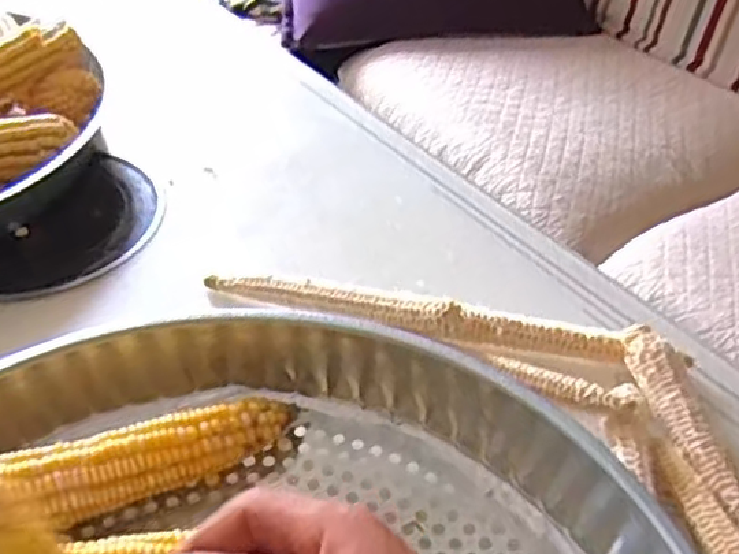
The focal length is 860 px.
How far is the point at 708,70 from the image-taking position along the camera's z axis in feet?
4.707

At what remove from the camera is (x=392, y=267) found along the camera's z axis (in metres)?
0.713

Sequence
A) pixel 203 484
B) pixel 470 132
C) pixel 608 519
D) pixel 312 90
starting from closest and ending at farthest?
pixel 608 519 → pixel 203 484 → pixel 312 90 → pixel 470 132

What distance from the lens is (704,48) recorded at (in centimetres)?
143.1

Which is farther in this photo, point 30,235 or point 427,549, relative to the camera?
point 30,235

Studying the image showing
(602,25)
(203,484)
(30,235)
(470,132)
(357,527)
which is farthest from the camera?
(602,25)

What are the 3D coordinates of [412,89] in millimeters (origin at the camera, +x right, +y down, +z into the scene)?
(70, -314, 1453)

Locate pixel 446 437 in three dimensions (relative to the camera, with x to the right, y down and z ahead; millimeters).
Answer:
(48, 102, 550)

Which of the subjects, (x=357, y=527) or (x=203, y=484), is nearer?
(x=357, y=527)

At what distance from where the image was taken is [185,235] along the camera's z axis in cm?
73.9

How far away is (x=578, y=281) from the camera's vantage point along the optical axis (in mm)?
693

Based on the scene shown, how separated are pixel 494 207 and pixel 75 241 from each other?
0.366m

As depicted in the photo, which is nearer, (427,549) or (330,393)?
(427,549)

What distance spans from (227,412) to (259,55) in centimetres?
62.7

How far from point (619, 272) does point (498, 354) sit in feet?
1.984

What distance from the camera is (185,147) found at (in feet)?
2.795

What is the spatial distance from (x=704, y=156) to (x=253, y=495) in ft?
3.580

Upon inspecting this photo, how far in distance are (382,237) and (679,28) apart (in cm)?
95.4

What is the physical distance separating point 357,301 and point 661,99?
0.931m

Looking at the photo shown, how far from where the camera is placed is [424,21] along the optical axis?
1585 mm

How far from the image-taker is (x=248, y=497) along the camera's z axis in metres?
0.357

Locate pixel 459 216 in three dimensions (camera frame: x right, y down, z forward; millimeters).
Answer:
(77, -52, 754)

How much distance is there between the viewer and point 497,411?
0.520m
